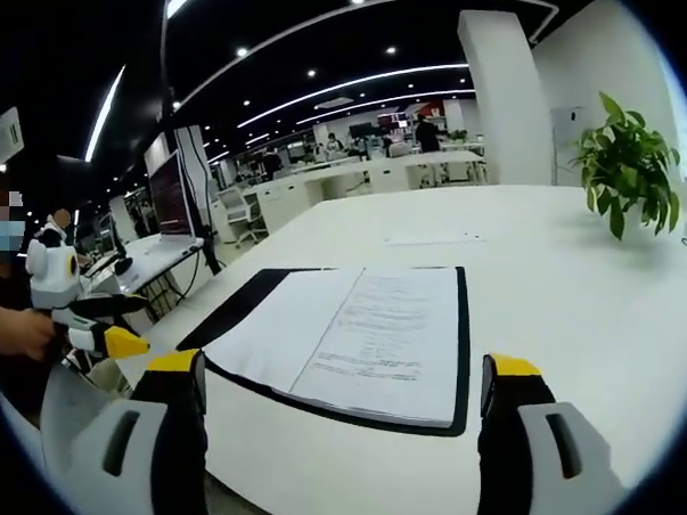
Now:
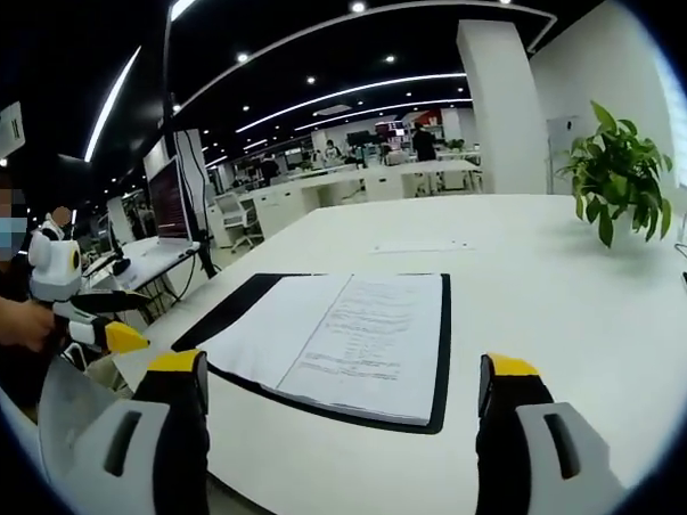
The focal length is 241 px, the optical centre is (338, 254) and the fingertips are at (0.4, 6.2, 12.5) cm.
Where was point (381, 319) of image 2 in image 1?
[397, 315]
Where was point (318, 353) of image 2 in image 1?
[331, 353]
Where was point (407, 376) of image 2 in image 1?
[427, 376]
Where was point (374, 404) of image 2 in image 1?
[394, 407]
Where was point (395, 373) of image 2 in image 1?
[415, 373]
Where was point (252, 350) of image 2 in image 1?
[261, 351]
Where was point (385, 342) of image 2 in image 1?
[402, 340]
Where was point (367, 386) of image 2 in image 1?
[385, 388]
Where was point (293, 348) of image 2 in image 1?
[305, 347]
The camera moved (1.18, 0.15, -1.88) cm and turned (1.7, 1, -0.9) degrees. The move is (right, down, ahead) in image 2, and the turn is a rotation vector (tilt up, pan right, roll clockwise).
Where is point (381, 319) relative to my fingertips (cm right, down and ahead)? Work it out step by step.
Same point in image 1: (397, 315)
Lens distortion: too large to triangulate
Depth by eye ≈ 34.9 cm
Right of the camera ≈ 6.3 cm
Down from the camera ≈ 9.8 cm
From the fingertips = (right, down, depth) − fingertips = (6.3, 9.8, 34.9) − (0.4, 6.2, 12.5) = (5.9, 3.6, 22.4) cm
Would closing now pinch that exact spot? no
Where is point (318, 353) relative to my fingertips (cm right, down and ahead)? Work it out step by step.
Same point in image 1: (331, 353)
Lens distortion: small
Corrected for the turn = (331, 353) rotated by (-1.7, -1, 0.9) degrees = (325, 361)
Disparity in y = 361 − 353 = 8 px, too small to triangulate
Depth by eye ≈ 30.8 cm
Right of the camera ≈ -2.8 cm
Down from the camera ≈ 13.6 cm
From the fingertips = (right, down, depth) − fingertips = (-2.8, 13.6, 30.8) − (0.4, 6.2, 12.5) = (-3.2, 7.4, 18.3) cm
Would closing now pinch that exact spot? no
